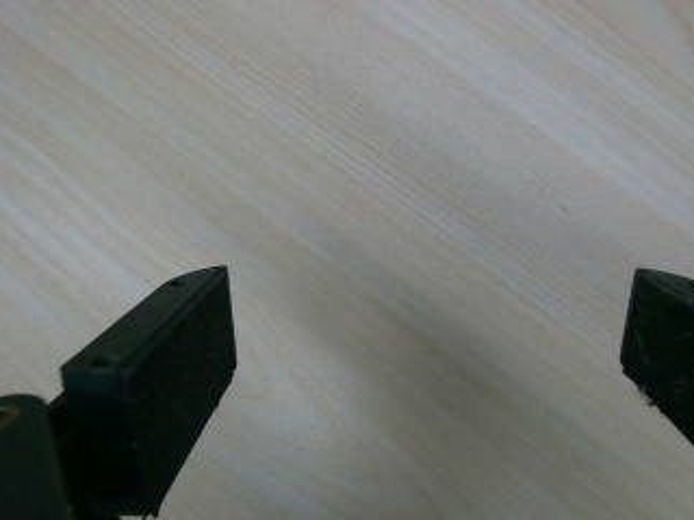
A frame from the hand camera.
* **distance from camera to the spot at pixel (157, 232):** 170 millimetres.
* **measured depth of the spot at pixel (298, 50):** 171 millimetres.
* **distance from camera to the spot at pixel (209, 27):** 175 millimetres.
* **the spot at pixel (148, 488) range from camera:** 68 millimetres.
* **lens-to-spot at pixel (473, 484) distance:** 150 millimetres.
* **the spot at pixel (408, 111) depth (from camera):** 164 millimetres.
